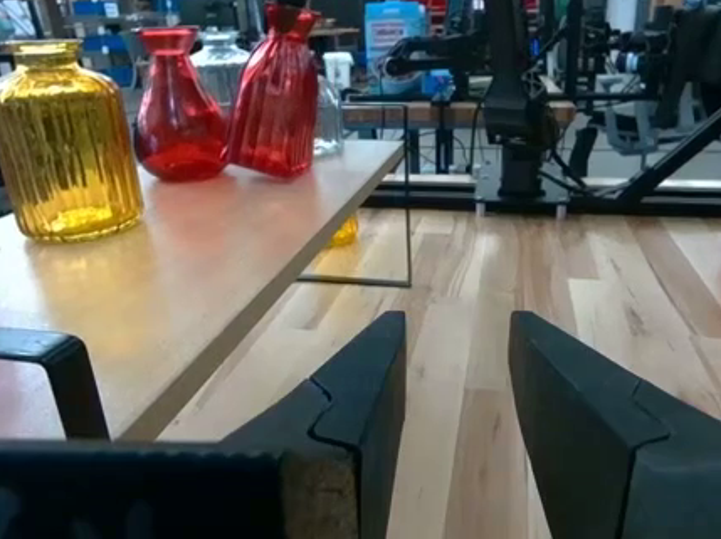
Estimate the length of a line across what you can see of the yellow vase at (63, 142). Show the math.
True size ≈ 9.5 cm
Opposite edges: (35, 42), (90, 238)
Apparent size = √((90 − 35)² + (238 − 42)²) = 204 px
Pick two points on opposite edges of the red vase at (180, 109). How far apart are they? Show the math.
True size ≈ 10.2 cm
Opposite edges: (180, 27), (180, 180)
Apparent size = 180 − 27 = 153 px
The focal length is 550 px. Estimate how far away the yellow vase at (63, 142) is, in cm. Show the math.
Distance from the camera = focal length × true size ÷ apparent size = 550 × 9.5 ÷ 204 = 25.6 cm
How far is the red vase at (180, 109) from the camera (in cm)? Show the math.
Distance from the camera = focal length × true size ÷ apparent size = 550 × 10.2 ÷ 153 = 36.7 cm
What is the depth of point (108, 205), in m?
0.278
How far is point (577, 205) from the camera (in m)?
0.740
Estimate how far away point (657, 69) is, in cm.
218.7
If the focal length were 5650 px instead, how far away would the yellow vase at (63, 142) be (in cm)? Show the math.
Distance from the camera = focal length × true size ÷ apparent size = 5650 × 9.5 ÷ 204 = 263.1 cm
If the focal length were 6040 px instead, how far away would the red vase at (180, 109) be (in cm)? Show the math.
Distance from the camera = focal length × true size ÷ apparent size = 6040 × 10.2 ÷ 153 = 402.7 cm
